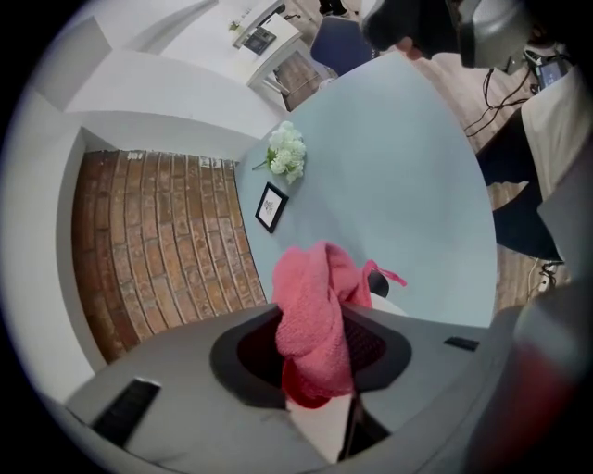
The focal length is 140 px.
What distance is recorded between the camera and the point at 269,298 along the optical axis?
59.6 cm

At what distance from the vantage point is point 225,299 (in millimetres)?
476

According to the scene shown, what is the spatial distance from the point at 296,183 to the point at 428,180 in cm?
34.5

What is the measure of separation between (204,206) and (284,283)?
58.1cm

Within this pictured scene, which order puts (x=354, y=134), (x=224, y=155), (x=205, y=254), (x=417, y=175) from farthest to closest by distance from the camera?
1. (x=224, y=155)
2. (x=205, y=254)
3. (x=354, y=134)
4. (x=417, y=175)

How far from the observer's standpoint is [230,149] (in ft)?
1.752

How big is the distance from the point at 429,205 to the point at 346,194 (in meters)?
0.193

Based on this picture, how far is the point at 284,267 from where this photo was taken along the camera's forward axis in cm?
9.6

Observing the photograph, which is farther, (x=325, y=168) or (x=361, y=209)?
(x=325, y=168)

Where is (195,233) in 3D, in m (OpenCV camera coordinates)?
(-0.411, 0.002, 0.449)

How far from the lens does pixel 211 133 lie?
1.345 feet

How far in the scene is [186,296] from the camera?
1.218 feet

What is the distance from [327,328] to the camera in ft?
0.227

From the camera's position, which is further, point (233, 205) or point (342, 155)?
point (233, 205)

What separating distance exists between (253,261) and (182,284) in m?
0.307

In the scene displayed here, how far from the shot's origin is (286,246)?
1.571 feet

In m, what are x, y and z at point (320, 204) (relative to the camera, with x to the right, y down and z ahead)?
(0.043, -0.081, 0.381)

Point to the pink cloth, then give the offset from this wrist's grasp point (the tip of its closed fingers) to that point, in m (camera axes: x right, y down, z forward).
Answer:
(310, 297), offset (-0.004, -0.016, -0.034)
